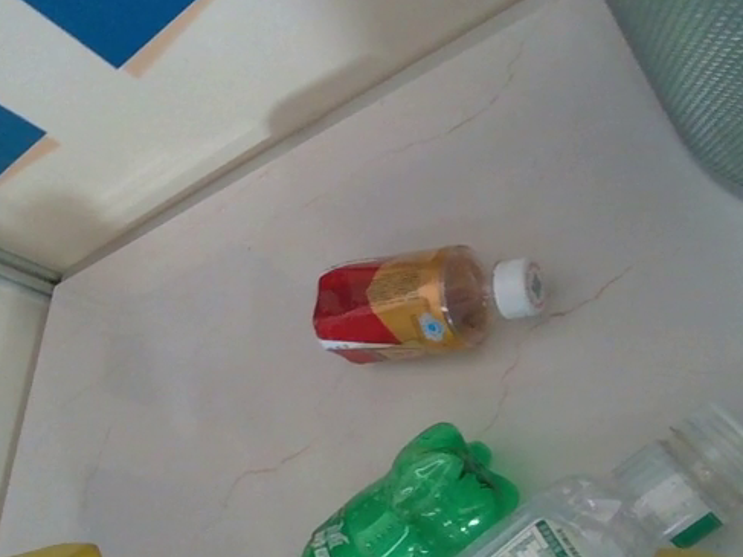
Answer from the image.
Input: Turn the image a quarter turn counterclockwise. Which of the green bottle @ x=394, y=537 or the red-and-gold bottle @ x=409, y=305 would then be further right?
Output: The green bottle.
Input: If objects were handed over in order from the top of the image to the bottom, which of the green bottle @ x=394, y=537 or the red-and-gold bottle @ x=409, y=305 would be handed over last?
Output: The green bottle.
